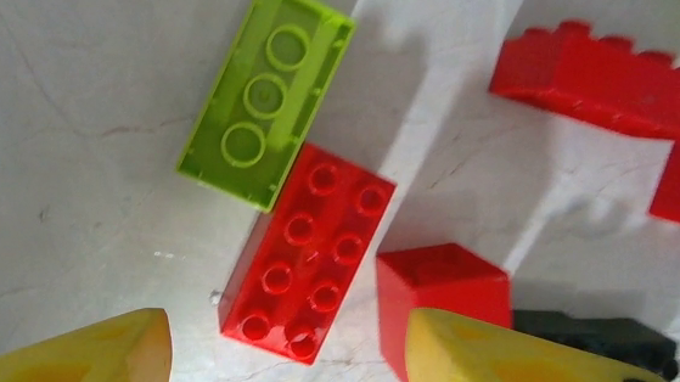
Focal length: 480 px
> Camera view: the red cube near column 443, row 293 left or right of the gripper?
Right for the red cube near column 443, row 293.
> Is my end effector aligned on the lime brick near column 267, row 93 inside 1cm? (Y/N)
N.
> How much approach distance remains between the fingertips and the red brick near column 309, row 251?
The red brick near column 309, row 251: 5cm.
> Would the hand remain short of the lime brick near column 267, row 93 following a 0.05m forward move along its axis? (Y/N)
Y.
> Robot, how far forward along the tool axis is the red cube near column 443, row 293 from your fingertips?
Something like 4cm.
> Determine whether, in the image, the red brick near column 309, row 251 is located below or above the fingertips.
The red brick near column 309, row 251 appears above the fingertips in the image.
